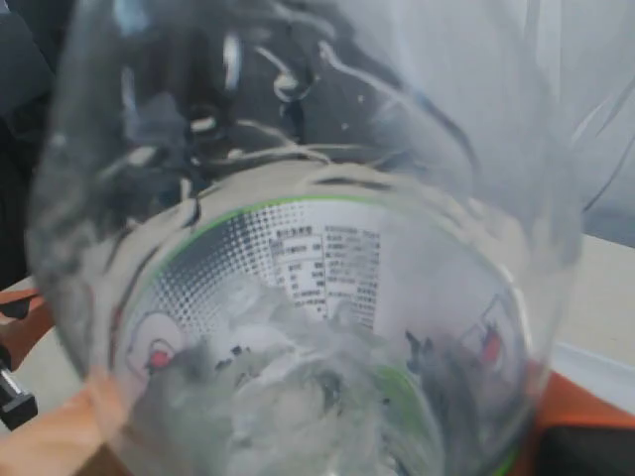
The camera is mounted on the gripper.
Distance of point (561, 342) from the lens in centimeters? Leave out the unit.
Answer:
53.2
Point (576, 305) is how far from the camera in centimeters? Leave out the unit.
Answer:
57.4
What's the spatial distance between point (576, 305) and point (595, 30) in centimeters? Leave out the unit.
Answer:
32.8
